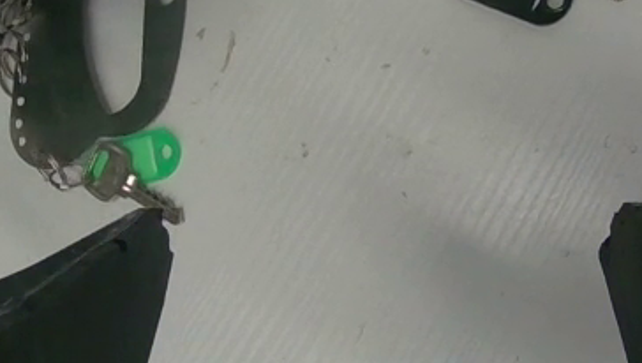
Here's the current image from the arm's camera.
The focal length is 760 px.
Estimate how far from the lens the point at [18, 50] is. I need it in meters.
Looks like 0.371 m.
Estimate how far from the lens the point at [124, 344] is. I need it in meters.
Looks like 0.130 m.
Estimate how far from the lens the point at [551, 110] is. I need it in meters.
Looks like 0.269 m.
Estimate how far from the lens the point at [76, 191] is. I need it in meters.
Looks like 0.351 m.
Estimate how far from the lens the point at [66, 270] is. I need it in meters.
Looks like 0.112 m.
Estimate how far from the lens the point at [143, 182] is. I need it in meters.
Looks like 0.337 m.
